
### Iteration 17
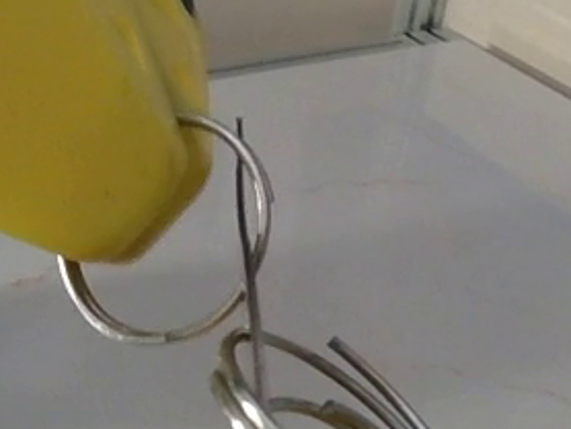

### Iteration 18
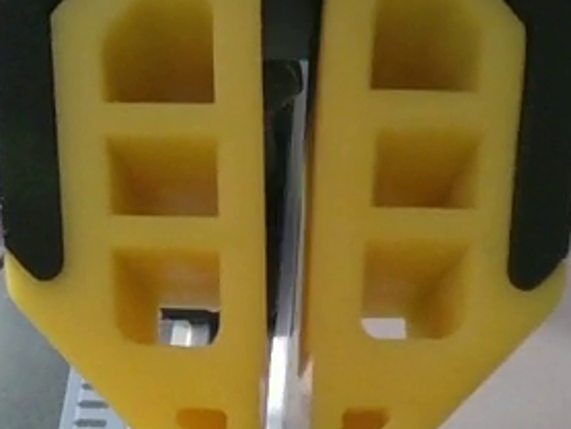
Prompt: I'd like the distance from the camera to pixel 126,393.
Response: The camera is 80 mm from pixel 126,393.

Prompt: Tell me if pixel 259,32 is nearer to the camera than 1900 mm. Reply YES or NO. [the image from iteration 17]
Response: YES

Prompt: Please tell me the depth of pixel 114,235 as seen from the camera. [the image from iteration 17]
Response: I'd say 77 mm.

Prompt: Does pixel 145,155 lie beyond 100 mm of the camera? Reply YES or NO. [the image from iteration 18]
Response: NO

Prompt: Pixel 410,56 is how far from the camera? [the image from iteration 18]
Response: 86 mm.

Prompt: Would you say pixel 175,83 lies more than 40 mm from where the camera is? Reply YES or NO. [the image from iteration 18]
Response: YES

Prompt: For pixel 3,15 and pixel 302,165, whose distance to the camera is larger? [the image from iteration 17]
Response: Pixel 302,165 is the farther one.

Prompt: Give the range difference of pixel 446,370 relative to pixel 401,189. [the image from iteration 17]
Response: Just about -155 mm.

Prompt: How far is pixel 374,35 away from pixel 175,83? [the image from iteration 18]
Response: Close to 22 mm.

